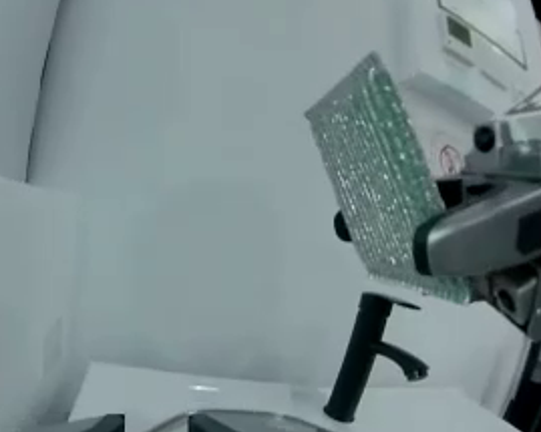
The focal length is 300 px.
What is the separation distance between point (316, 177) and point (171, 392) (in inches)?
14.66

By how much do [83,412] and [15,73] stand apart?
383 mm

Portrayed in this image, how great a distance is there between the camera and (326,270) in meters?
0.491

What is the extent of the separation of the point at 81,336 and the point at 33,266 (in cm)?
19.7

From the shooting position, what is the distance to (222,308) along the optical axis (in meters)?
0.427

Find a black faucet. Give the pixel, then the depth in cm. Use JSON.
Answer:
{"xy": [369, 354], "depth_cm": 38.7}

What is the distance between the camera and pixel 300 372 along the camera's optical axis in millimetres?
472

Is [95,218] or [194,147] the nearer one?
[95,218]

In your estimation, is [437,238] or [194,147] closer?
[437,238]

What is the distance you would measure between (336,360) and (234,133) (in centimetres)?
39.8

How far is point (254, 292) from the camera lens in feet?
1.463

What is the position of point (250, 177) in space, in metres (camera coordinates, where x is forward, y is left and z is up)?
(0.451, 0.028, 0.055)

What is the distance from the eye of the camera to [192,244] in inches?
16.32

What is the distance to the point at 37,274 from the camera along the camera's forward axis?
0.723ft

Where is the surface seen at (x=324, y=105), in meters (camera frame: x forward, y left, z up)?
(0.194, -0.035, 0.067)

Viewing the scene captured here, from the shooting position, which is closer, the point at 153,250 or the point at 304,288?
the point at 153,250

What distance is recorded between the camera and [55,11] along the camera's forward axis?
30.4 centimetres

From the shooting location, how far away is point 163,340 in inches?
15.52
